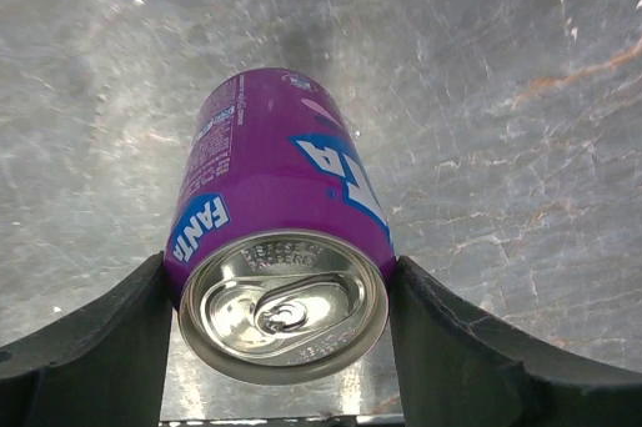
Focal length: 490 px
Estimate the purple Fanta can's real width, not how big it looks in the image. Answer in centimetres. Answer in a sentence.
The span of the purple Fanta can from edge to edge is 5.7 cm.

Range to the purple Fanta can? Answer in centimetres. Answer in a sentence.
The purple Fanta can is at a depth of 11.7 cm.

